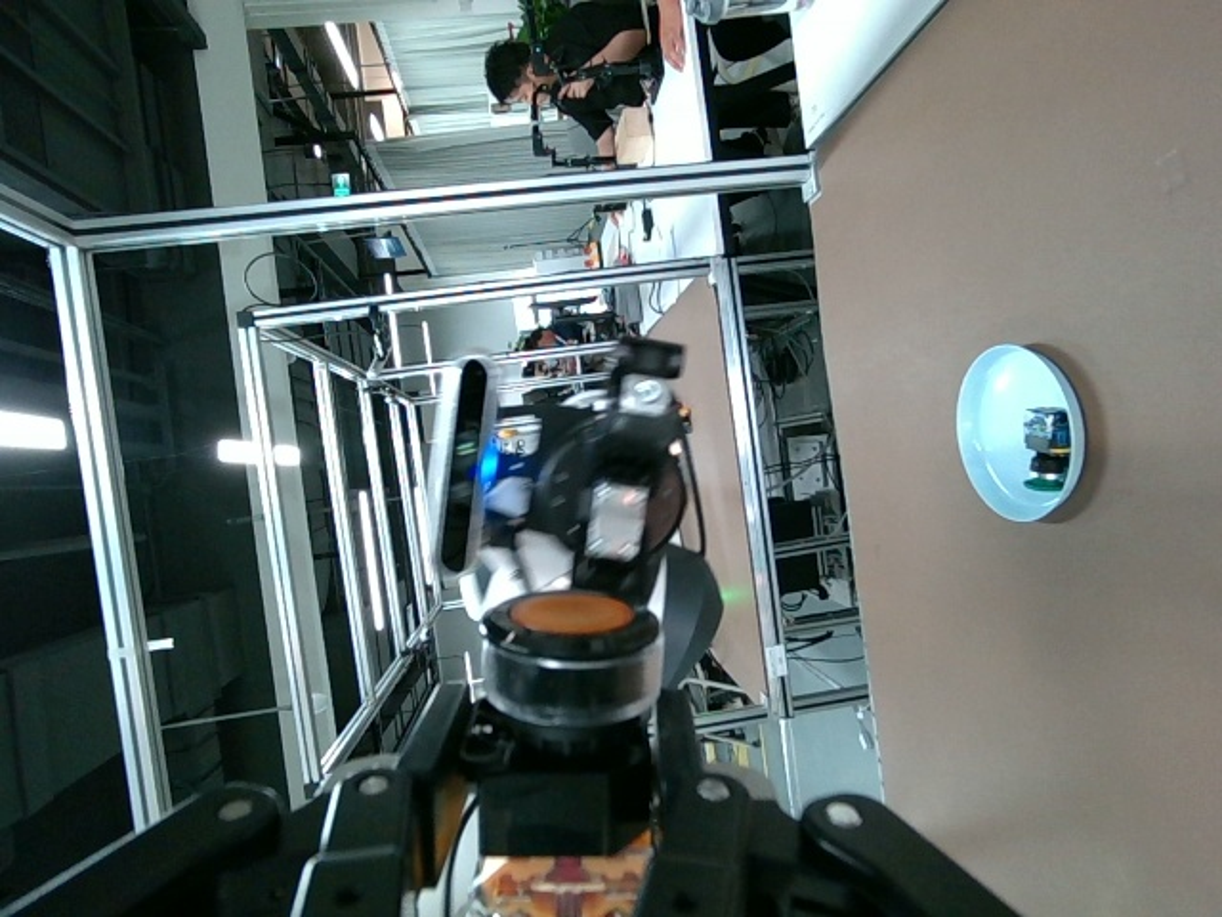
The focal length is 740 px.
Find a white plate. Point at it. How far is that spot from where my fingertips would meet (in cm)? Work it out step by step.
Where the fingertips would meet: at (567, 730), depth ≈ 16.4 cm
White plate: at (1012, 381), depth ≈ 75.7 cm
Ahead = object depth - fingertip depth = 75.7 - 16.4 = 59.3 cm
Right of the fingertips ≈ 42.0 cm
Down from the fingertips ≈ -14.3 cm
Straight-line distance = √(ahead² + right² + down²) = √(59.3² + 42.0² + (-14.3)²) = 74.1 cm
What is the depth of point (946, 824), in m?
1.04
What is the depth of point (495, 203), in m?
1.16
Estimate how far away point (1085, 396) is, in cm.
67.6
